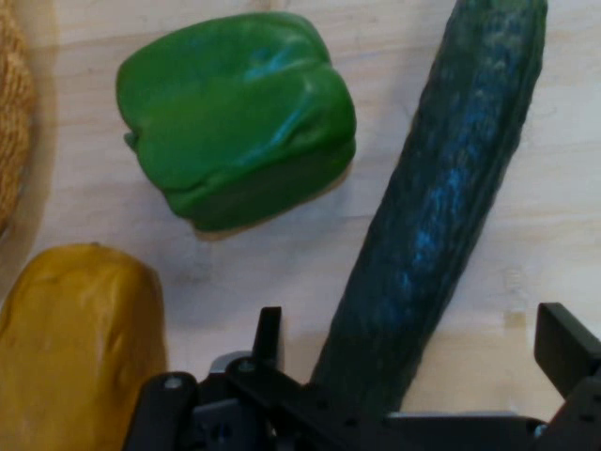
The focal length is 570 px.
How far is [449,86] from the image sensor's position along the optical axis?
0.21 metres

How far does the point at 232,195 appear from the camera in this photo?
0.21 meters

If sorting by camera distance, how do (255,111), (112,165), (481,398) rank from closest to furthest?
(255,111) < (481,398) < (112,165)

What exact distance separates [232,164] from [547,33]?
15.1 cm

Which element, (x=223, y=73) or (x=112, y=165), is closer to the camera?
(x=223, y=73)

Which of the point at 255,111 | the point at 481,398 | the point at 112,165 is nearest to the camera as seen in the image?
the point at 255,111

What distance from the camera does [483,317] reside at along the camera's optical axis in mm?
229

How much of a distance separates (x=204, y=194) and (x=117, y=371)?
0.07m

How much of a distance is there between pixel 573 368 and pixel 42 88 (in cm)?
25.7

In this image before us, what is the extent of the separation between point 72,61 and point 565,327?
245mm

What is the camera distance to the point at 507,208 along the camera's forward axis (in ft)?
0.77

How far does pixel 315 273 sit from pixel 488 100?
98 millimetres

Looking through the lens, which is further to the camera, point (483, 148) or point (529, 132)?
point (529, 132)

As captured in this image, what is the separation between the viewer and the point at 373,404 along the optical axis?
0.659 feet

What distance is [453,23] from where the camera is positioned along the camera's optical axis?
216 millimetres

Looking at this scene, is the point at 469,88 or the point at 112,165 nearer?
the point at 469,88

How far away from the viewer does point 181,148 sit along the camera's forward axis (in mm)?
193

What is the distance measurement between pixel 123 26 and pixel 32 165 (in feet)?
0.26

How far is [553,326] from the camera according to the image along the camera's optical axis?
0.16m

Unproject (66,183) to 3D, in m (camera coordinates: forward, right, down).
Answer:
(0.270, -0.111, -0.019)

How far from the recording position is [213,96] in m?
0.20

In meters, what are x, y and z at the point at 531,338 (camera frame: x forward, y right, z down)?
(0.225, 0.091, 0.045)

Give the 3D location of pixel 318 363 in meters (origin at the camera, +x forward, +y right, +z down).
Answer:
(0.215, 0.007, 0.052)
